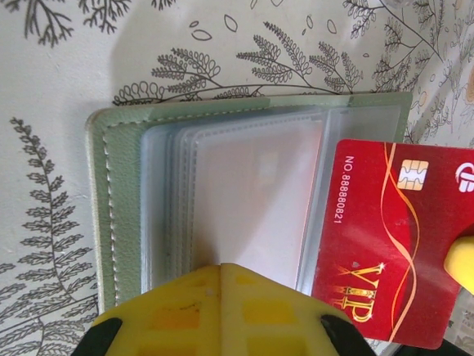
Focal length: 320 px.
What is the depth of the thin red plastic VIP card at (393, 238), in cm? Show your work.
Real span: about 4.5 cm
Opposite edges: (323, 227), (448, 248)
Span in the image = sqrt((448 - 323)^2 + (248 - 227)^2) = 127 px
Distance = focal length * real span / span in the image = 320 * 4.5 / 127 = 11.3 cm
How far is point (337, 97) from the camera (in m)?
0.121
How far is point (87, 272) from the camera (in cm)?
8.2
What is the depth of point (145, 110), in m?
0.075
